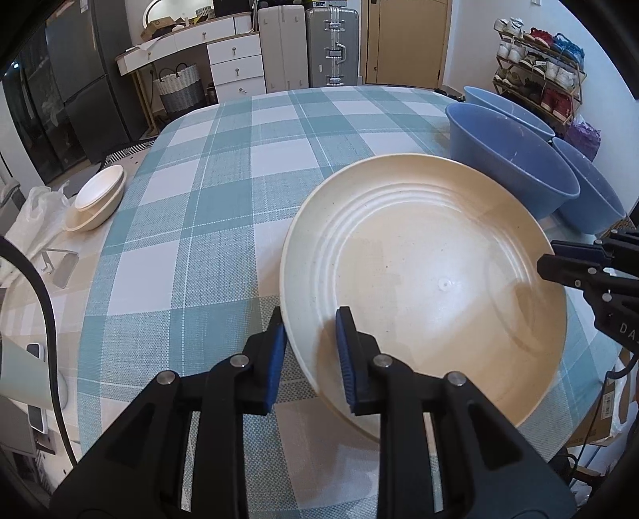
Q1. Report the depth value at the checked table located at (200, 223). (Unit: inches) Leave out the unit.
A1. 9.3

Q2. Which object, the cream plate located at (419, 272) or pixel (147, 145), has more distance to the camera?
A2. pixel (147, 145)

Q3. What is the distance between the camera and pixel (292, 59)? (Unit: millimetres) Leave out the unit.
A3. 1392

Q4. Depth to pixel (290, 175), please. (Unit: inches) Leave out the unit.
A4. 10.9

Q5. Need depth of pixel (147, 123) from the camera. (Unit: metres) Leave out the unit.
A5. 1.705

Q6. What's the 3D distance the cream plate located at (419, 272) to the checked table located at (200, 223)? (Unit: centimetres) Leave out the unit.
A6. 21.1

